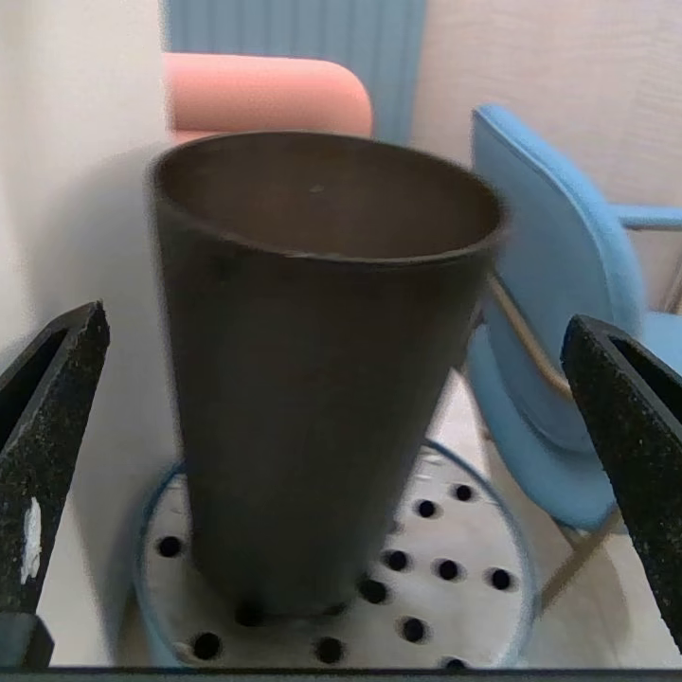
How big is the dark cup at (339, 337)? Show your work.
Actual size ~ 12.6 cm
Endpoints: (321, 134), (361, 573)
Apparent size = sqrt((361 - 321)**2 + (573 - 134)**2) = 441 px
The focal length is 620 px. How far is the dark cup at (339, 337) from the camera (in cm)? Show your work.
Distance = focal length * actual size / apparent size = 620 * 12.6 / 441 = 17.7 cm
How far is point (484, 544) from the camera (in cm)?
20.1
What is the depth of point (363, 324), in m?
0.120
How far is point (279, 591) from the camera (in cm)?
17.9
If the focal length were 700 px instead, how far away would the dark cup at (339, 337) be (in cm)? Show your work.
Distance = focal length * actual size / apparent size = 700 * 12.6 / 441 = 20.0 cm
